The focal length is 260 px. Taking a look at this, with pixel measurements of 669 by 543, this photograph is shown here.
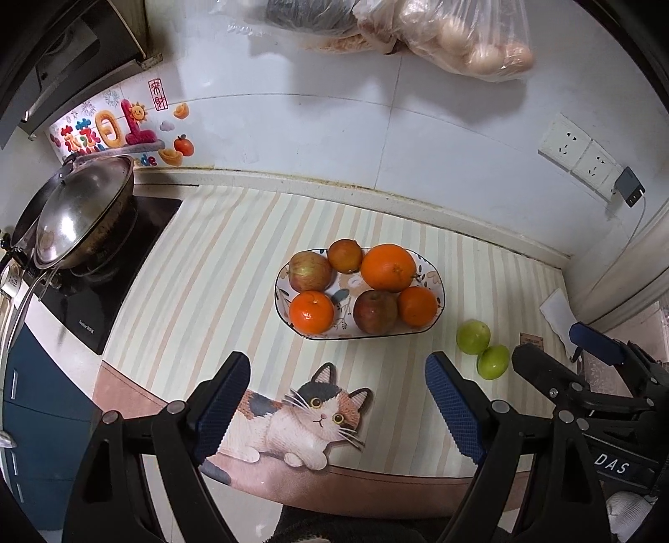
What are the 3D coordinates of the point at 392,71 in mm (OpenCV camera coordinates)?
(82, -311, 273)

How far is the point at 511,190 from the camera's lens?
39.1 centimetres

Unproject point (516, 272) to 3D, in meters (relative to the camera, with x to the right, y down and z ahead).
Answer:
(0.408, -0.024, 0.476)

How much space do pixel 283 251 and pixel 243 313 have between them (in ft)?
0.453

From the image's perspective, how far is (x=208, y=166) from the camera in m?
0.510

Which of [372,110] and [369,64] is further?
[372,110]

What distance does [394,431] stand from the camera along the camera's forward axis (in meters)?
0.325

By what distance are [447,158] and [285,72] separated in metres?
0.311

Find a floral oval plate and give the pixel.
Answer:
(434, 287)

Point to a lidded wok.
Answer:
[79, 217]

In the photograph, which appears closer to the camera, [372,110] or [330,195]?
[372,110]

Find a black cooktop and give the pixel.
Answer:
[109,301]

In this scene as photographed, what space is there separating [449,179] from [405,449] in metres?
0.467

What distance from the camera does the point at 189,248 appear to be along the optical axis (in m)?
0.457

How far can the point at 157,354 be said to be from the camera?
1.152ft

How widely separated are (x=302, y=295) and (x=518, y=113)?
1.471 feet

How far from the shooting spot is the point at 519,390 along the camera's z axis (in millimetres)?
352

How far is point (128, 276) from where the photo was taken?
412mm

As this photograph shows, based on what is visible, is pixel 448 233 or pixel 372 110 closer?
pixel 372 110

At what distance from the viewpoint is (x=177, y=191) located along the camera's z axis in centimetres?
54.1
